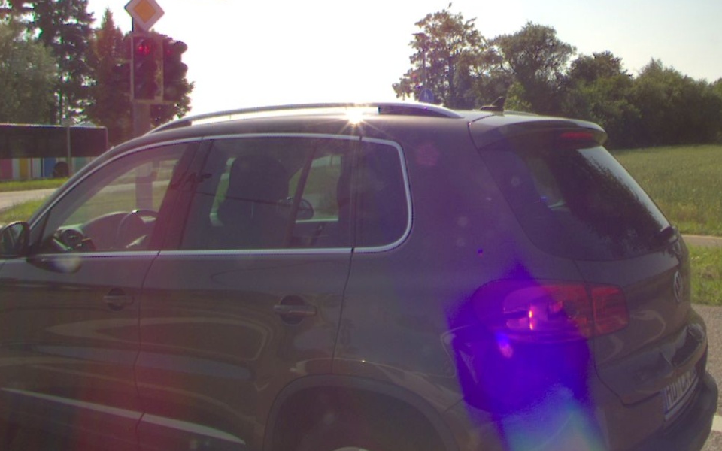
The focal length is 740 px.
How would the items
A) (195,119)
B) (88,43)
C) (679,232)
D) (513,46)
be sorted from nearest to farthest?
(679,232), (195,119), (513,46), (88,43)

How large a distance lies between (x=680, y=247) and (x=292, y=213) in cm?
145

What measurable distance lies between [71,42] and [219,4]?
5239cm

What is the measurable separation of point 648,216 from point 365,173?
1.09m

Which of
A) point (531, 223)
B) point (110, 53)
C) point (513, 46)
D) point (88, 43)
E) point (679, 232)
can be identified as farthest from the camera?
point (88, 43)

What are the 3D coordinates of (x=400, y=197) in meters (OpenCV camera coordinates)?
(0.13, -0.09, 2.40)

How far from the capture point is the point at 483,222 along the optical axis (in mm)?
2286

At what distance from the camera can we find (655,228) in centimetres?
263

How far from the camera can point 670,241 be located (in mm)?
2590

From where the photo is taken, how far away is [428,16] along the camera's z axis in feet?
222

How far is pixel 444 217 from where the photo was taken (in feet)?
7.76

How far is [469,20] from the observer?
229 ft

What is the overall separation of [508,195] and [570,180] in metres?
0.30

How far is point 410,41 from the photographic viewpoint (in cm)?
7224

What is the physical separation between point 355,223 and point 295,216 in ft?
0.79

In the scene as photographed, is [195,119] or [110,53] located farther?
[110,53]

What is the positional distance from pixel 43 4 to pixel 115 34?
849 cm

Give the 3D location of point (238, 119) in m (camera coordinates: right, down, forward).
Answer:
(-0.51, -0.43, 3.14)

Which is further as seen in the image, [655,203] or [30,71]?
[30,71]

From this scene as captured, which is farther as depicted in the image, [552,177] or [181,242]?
[181,242]

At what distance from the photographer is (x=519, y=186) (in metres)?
2.31

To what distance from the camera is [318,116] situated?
289 cm

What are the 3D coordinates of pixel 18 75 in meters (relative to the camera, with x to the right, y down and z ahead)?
(-21.38, -9.17, 48.34)
